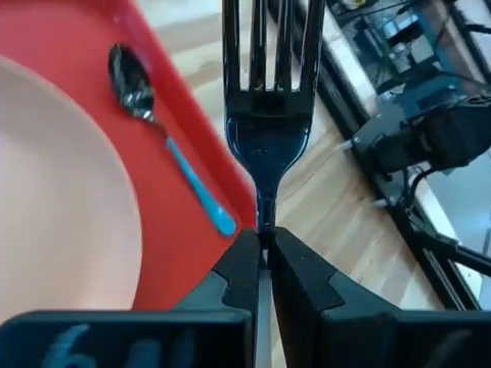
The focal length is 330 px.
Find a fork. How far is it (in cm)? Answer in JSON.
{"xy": [269, 112], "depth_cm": 9.6}
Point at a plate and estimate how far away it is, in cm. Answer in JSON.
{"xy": [24, 221], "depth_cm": 22.7}
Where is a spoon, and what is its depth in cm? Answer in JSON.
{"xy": [130, 80], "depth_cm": 29.3}
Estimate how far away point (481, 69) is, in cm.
127.8
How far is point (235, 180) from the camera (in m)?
0.338
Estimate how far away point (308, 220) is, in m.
0.418
